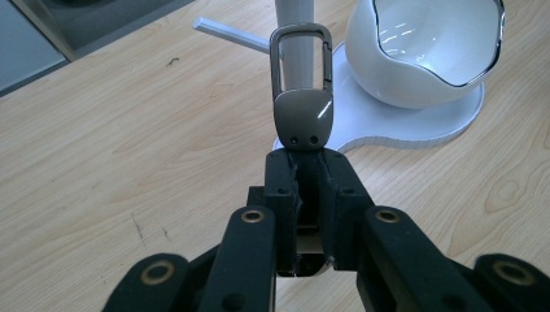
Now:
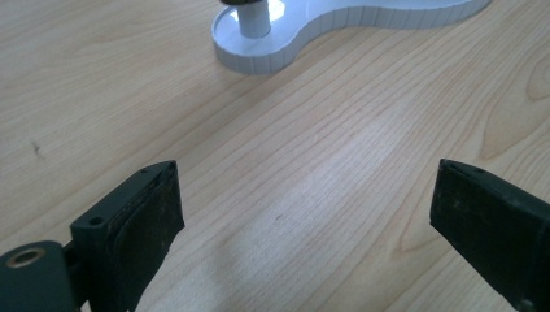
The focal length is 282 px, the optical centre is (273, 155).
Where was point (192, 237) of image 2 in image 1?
hidden
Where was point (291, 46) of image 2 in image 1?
hidden
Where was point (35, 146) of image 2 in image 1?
[164, 230]
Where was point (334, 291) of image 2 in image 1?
out of view
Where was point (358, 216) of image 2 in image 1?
hidden
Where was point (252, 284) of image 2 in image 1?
out of view
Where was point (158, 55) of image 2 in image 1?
[235, 163]
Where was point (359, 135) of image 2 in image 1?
hidden
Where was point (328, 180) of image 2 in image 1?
hidden
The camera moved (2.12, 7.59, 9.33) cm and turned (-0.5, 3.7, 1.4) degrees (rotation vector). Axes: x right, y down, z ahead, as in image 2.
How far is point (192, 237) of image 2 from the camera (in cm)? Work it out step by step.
In image 1: hidden, so can't triangulate
Depth by eye ≈ 13.3 cm
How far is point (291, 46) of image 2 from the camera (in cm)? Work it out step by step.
In image 1: hidden, so can't triangulate
Depth by eye ≈ 17.6 cm
